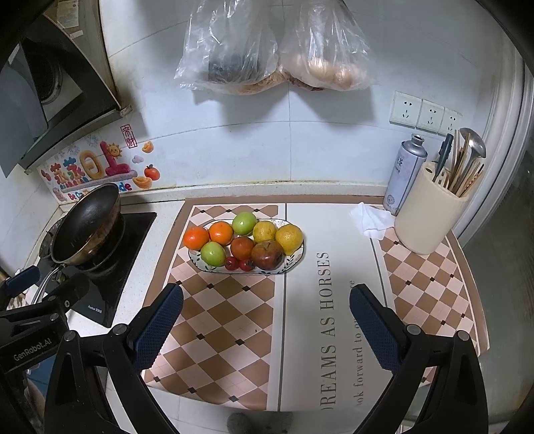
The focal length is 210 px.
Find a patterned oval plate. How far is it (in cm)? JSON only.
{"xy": [295, 260], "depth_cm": 44.1}
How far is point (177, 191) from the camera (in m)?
0.623
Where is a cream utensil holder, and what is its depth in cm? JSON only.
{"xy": [431, 214], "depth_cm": 35.6}
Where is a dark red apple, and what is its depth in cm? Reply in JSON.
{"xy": [267, 254], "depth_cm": 41.1}
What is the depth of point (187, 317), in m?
0.389
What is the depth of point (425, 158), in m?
0.382
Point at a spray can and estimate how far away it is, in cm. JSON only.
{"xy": [405, 173], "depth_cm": 43.2}
